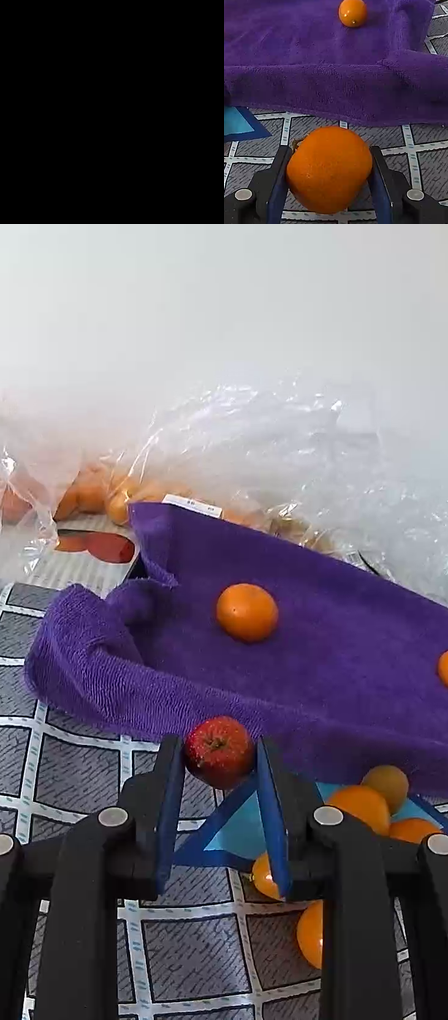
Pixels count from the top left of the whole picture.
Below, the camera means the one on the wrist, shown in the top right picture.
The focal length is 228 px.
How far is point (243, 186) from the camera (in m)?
0.135
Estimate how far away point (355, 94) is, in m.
0.144
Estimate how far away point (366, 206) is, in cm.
11.3
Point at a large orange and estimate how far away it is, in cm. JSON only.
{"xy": [328, 168], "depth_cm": 9.0}
